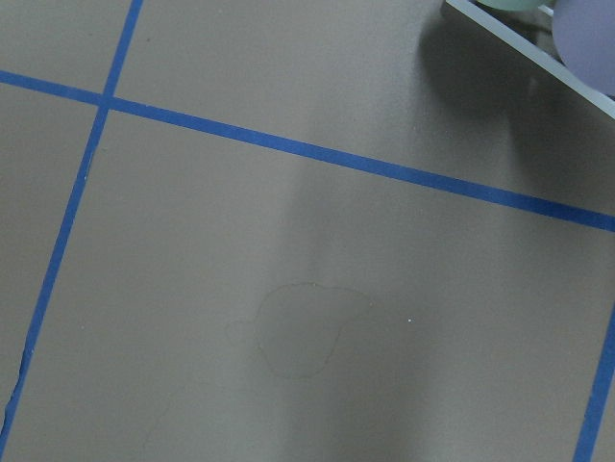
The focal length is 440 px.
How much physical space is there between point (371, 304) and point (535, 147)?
15.3 centimetres

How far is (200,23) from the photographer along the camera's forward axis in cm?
34.9

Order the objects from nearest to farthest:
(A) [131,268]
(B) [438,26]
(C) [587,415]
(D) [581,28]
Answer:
(D) [581,28] → (C) [587,415] → (B) [438,26] → (A) [131,268]

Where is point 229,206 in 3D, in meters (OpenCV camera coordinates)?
(-0.059, -0.017, 0.333)

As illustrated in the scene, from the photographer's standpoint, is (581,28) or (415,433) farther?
(415,433)

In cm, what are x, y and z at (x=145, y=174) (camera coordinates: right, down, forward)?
(-12.7, -4.3, 34.8)

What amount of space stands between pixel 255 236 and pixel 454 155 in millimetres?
152

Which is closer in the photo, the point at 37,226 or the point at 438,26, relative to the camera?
the point at 438,26

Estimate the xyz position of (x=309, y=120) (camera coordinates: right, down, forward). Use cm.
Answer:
(0.2, -8.0, 32.7)

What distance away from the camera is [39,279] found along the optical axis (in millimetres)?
358

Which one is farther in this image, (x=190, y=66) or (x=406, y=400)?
(x=190, y=66)

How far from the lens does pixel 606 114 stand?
0.29 metres

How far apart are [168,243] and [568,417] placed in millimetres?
300

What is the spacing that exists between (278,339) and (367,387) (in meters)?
0.07

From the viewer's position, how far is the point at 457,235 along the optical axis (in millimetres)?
302

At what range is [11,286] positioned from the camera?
36.2 cm

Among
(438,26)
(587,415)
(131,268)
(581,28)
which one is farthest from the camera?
(131,268)

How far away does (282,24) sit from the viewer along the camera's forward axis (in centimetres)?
33.6

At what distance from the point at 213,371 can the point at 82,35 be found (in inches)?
11.56

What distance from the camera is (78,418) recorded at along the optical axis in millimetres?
343

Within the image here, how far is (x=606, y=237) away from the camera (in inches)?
11.25

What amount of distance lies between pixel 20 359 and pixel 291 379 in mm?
223

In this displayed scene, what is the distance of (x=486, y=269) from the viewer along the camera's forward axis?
0.976 ft
